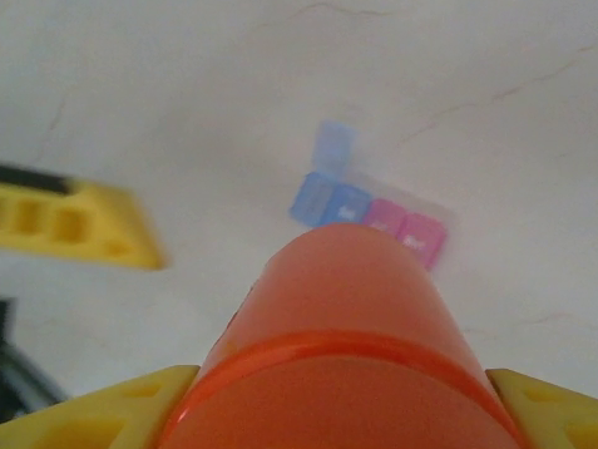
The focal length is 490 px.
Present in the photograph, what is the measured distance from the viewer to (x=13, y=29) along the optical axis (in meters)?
0.568

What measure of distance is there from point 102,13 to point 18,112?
13.8 centimetres

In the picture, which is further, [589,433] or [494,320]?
[494,320]

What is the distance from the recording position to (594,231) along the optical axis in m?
0.321

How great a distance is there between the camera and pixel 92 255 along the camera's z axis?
0.160 meters

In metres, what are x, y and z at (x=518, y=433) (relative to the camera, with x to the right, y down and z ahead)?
(0.032, 0.030, 0.069)

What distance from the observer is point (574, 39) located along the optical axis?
0.347m

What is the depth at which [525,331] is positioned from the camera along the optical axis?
1.067 feet

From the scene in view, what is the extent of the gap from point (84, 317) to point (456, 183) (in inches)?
13.62

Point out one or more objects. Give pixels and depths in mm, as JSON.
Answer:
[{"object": "bottle", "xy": [350, 380], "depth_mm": 58}, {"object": "strip", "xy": [369, 211], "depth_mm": 357}, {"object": "pale blue lid", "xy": [334, 144], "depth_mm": 401}]

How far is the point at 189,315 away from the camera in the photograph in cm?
42.0

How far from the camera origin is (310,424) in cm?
5.1

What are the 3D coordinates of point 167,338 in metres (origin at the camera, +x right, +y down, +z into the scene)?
(-0.110, 0.095, 0.424)

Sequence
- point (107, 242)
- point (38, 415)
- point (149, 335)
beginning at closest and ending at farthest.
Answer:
point (38, 415)
point (107, 242)
point (149, 335)

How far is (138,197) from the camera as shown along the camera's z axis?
462 mm

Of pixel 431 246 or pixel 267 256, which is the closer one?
pixel 431 246

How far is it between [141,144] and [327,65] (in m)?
0.191

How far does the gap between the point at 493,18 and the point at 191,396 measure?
392 millimetres
